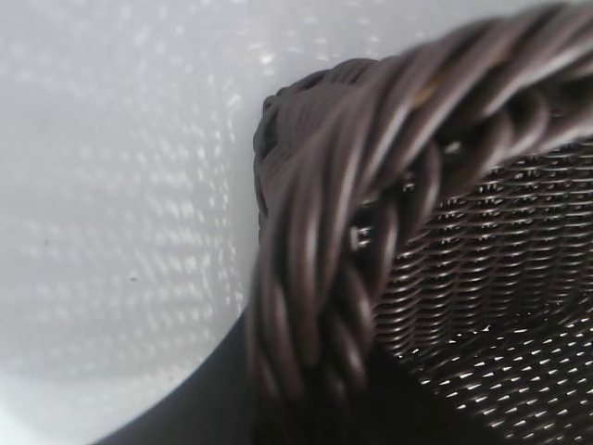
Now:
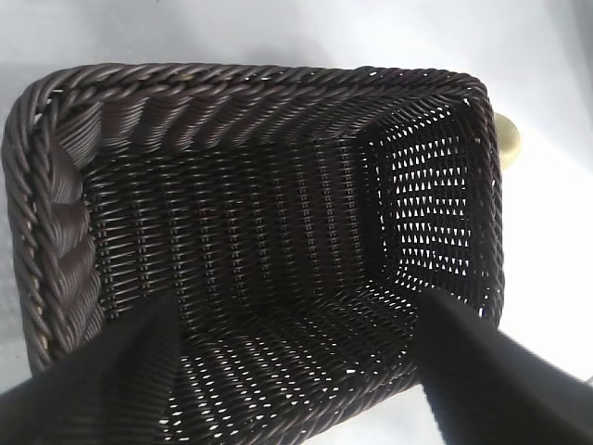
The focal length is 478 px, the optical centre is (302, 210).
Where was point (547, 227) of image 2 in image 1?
out of view
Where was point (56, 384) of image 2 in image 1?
on the gripper
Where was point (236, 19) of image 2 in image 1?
out of view
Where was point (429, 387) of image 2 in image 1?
on the gripper
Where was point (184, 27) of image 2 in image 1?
out of view
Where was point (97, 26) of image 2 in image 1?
out of view
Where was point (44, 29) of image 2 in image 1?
out of view
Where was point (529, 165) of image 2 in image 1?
out of view
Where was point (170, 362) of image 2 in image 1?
on the gripper
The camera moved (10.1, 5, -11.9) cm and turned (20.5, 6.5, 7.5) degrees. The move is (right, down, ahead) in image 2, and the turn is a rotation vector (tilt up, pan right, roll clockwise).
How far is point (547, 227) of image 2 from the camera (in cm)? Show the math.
Match in image 1: out of view, so can't triangulate
Depth: about 53.8 cm
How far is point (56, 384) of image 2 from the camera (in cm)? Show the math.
Match in image 1: it moves with the camera, so can't triangulate
Depth: about 7.4 cm
